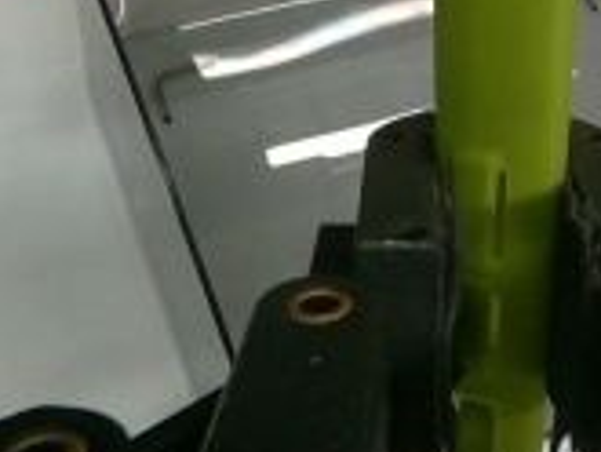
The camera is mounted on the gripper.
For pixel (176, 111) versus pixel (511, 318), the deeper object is pixel (176, 111).
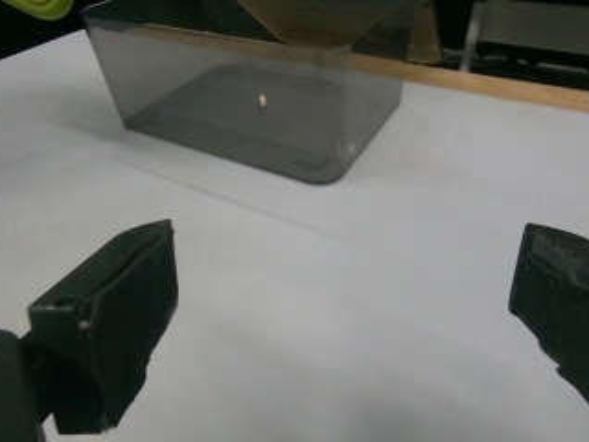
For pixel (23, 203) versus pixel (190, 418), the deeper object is pixel (23, 203).
